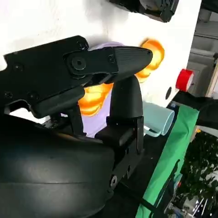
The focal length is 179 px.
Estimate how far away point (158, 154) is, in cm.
94.8
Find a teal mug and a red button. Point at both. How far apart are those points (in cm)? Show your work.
Teal mug: pixel (157, 120), depth ~ 50.2 cm
Red button: pixel (184, 80), depth ~ 75.8 cm
Offset across the image ~ 23.3 cm
Depth offset = 75.8 - 50.2 = 25.6 cm
Total distance = sqrt(offset across the image**2 + depth offset**2) = sqrt(23.3**2 + 25.6**2) = 34.6 cm
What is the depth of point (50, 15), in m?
0.202
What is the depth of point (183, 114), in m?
1.124
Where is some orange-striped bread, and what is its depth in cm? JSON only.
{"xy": [90, 101], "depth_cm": 27.2}
